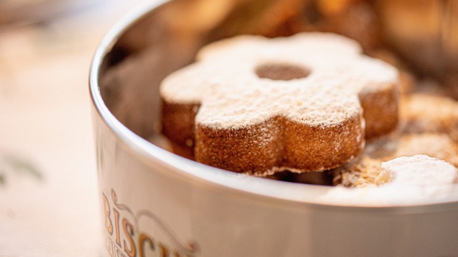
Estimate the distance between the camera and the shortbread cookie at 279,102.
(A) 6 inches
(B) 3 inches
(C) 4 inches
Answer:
A
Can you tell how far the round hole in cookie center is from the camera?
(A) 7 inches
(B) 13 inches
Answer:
A
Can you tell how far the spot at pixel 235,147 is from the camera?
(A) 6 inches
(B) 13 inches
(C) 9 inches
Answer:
A
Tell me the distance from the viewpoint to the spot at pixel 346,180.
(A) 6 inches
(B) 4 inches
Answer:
A
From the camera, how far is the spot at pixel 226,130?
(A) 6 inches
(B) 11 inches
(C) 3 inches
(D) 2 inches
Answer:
A
